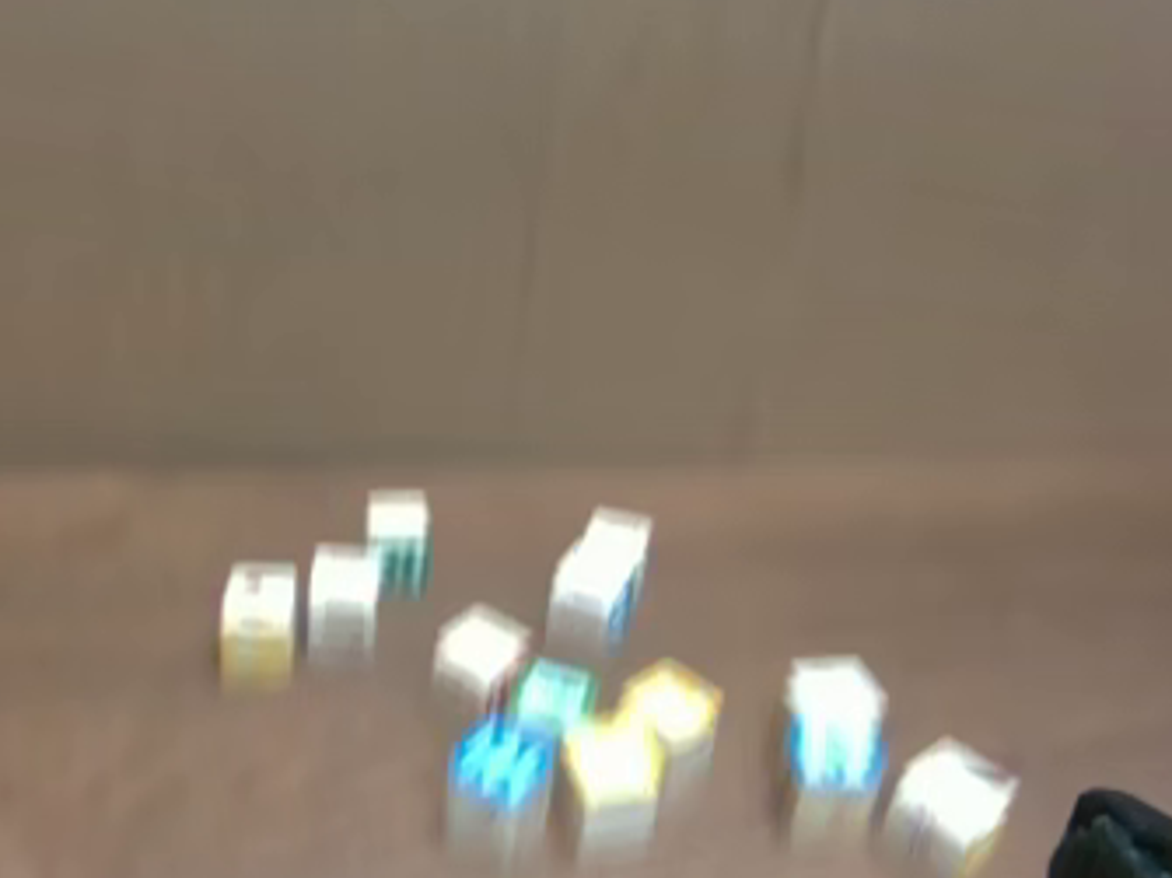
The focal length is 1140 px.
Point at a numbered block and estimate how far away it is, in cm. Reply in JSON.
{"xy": [942, 820], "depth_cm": 40.7}
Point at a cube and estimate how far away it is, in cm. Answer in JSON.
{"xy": [260, 592], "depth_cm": 50.7}
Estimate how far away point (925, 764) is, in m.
0.428
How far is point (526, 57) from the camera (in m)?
0.596
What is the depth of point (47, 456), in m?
0.676
